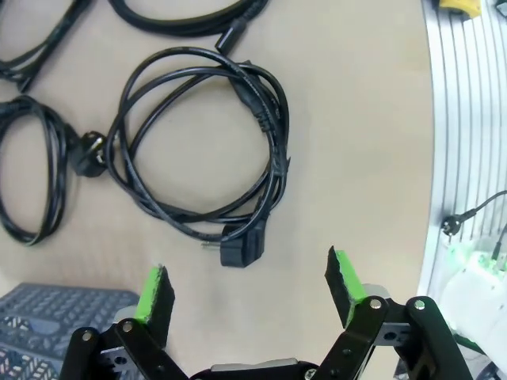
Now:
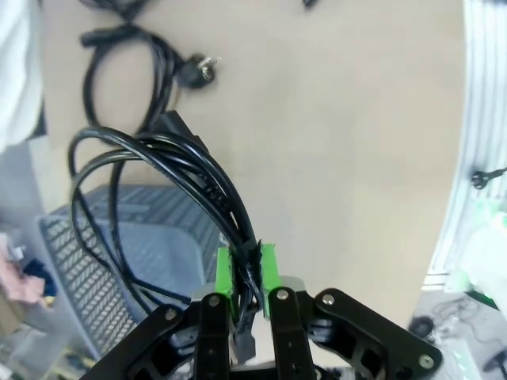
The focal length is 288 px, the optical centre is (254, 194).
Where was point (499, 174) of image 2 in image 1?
[471, 215]
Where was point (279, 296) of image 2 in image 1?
on the gripper
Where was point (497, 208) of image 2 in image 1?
[471, 249]
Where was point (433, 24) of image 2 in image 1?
[388, 57]
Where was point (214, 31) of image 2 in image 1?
[110, 99]
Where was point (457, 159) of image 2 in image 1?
[428, 221]
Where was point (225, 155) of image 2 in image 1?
[140, 254]
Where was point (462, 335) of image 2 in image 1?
hidden
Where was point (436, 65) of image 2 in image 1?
[396, 110]
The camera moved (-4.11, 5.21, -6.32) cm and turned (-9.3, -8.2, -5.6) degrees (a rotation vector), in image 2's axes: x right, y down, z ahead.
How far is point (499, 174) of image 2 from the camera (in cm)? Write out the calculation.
Same point in image 1: (471, 215)
Lens distortion: too large to triangulate
Depth by eye ≈ 39.7 cm
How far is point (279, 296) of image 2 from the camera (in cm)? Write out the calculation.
Same point in image 1: it moves with the camera, so can't triangulate
Depth by eye ≈ 10.4 cm
